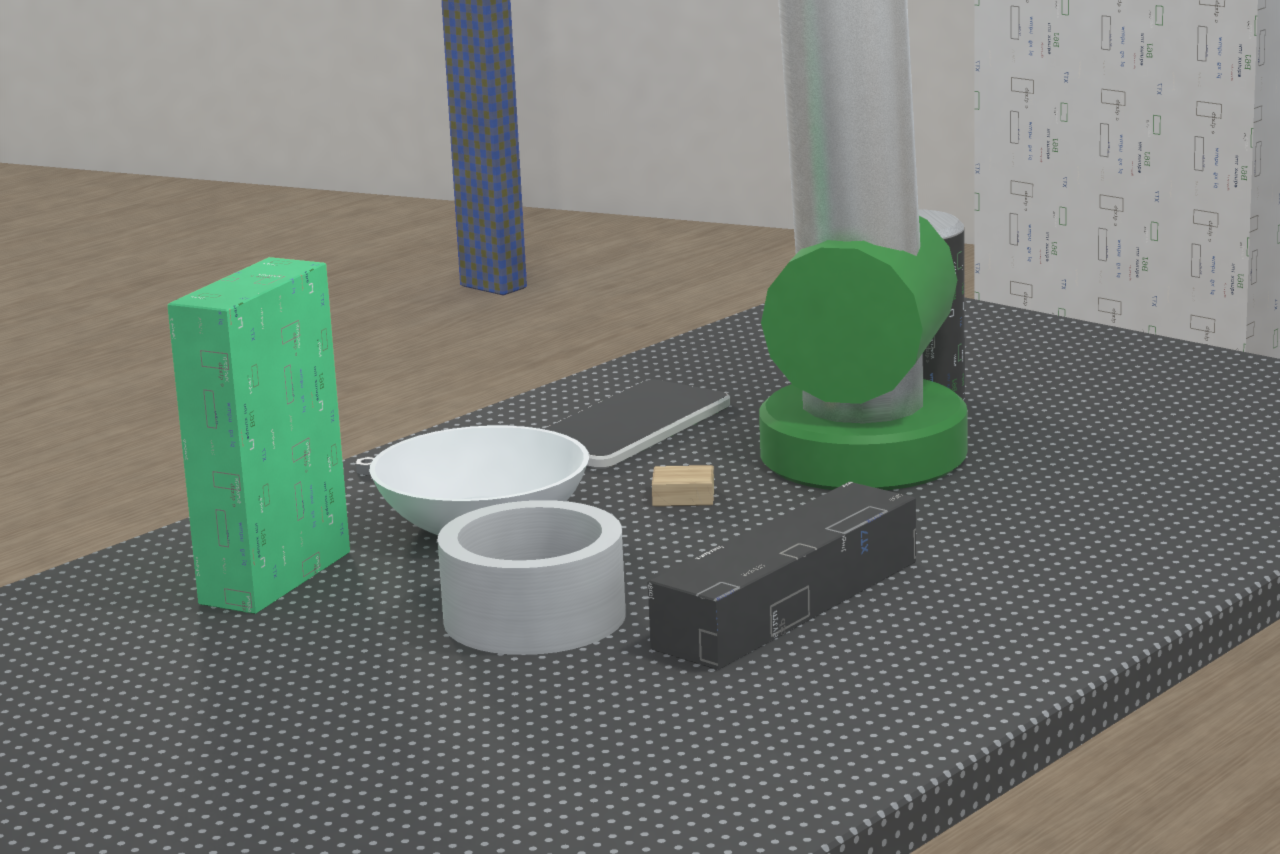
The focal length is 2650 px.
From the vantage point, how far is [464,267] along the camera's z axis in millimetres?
4838

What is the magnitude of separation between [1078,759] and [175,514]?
1454 millimetres

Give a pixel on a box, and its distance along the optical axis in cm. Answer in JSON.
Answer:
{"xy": [259, 432], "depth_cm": 141.0}

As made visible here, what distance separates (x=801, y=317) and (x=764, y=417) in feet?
0.26

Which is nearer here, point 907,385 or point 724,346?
point 907,385

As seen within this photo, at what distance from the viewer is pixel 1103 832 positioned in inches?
109.84

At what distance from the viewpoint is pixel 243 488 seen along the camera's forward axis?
1.40 m

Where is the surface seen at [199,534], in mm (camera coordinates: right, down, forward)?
(-237, 58, 1426)

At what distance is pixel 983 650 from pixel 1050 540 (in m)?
0.15

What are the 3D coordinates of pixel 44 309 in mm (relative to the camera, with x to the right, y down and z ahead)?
(-1085, -214, 4832)

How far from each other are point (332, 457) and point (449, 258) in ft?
11.78

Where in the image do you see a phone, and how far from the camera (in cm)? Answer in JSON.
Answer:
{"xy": [639, 419], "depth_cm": 167.9}

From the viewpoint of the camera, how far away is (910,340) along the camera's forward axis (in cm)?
153.1

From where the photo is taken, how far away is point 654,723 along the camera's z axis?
4.195 ft

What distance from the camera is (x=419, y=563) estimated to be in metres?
1.49

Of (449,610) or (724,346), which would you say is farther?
(724,346)

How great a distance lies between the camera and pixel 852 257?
152.5 cm

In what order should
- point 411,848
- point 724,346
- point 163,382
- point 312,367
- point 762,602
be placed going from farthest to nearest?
1. point 163,382
2. point 724,346
3. point 312,367
4. point 762,602
5. point 411,848

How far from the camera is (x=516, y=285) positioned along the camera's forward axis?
480.8cm
